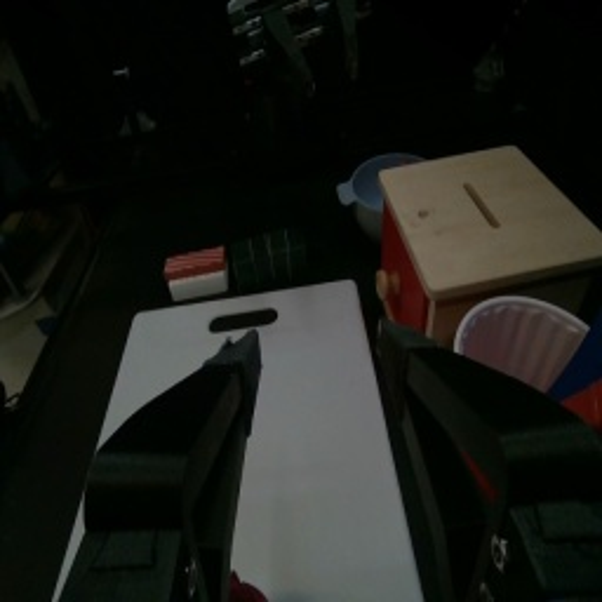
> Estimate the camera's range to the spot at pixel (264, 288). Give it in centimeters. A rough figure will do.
44 centimeters
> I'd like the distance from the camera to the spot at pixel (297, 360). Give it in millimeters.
365 millimeters
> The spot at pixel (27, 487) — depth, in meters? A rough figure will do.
0.33 meters
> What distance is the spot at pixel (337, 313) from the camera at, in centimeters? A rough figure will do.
40 centimeters
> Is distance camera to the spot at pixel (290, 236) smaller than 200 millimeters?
no
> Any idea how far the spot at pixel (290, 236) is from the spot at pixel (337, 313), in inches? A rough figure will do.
4 inches
